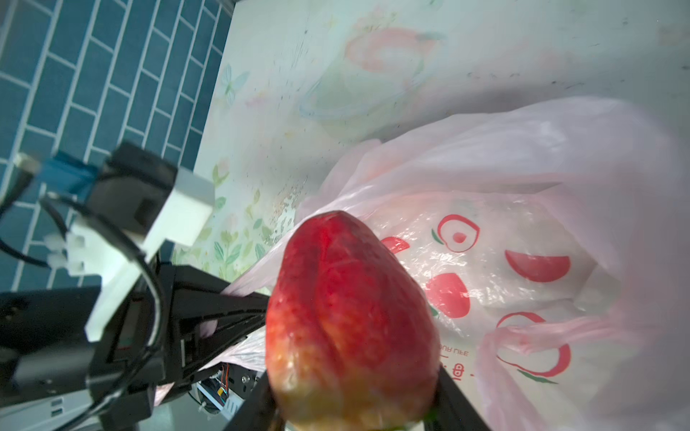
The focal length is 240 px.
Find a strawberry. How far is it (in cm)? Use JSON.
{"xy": [351, 320], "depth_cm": 7.0}
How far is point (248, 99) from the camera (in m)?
0.559
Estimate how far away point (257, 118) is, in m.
0.534
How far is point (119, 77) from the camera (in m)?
0.506
